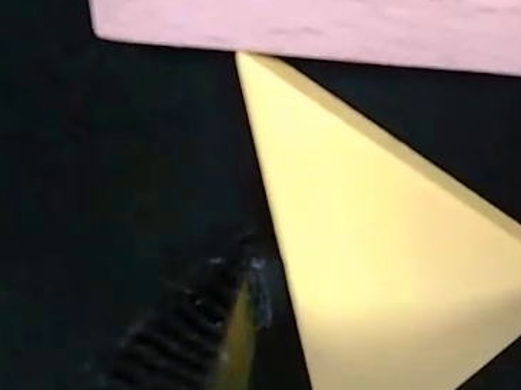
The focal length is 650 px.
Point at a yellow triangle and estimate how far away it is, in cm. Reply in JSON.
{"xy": [417, 280], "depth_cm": 11.4}
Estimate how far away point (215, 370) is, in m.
0.093
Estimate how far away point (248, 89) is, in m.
0.103
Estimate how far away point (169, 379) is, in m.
0.090
